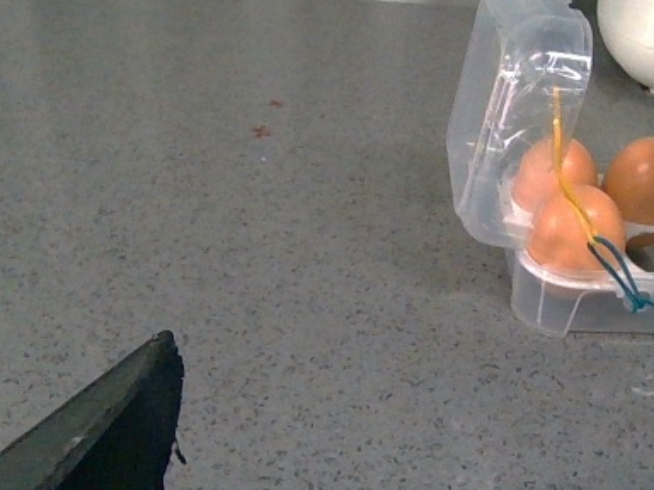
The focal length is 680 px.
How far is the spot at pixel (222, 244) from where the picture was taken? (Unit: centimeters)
Approx. 36.2 centimeters
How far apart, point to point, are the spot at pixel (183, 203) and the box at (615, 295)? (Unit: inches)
Approx. 9.4 inches
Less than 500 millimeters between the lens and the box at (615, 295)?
Yes
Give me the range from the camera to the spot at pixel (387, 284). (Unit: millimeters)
Approx. 332 millimeters
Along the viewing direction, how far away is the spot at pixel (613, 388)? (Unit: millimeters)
Approx. 274 millimeters
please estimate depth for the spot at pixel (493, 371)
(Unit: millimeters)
Approx. 283 millimeters
